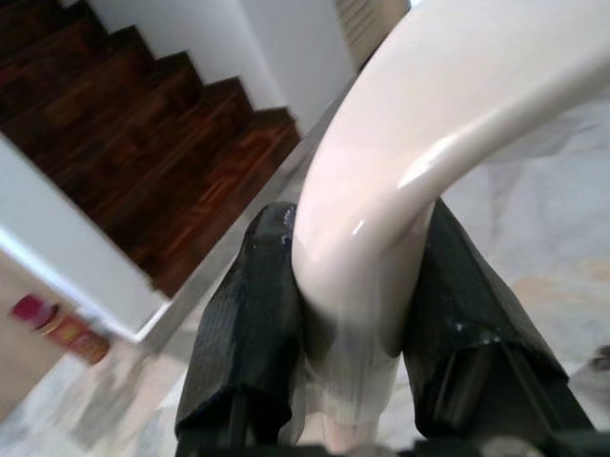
How far from the camera would you say the spot at (x=405, y=290) is? -> 6.2 cm.
Can you tell how far the spot at (x=274, y=267) is from the camera? -> 6.4 cm.
Straight-line distance, the spot at (x=466, y=162) to the spot at (x=336, y=381)? -> 4.8 cm.
For this image, is the camera closer to the spot at (x=137, y=432) or not, when compared with the spot at (x=317, y=327)? -> No.
Find the distance between the spot at (x=112, y=425) and the spot at (x=405, y=290). -> 124.6 cm.
What depth does the camera see the spot at (x=466, y=162) at? -> 6.2 cm.
At what distance from the camera does the spot at (x=336, y=381) appear? -> 7.7 cm.
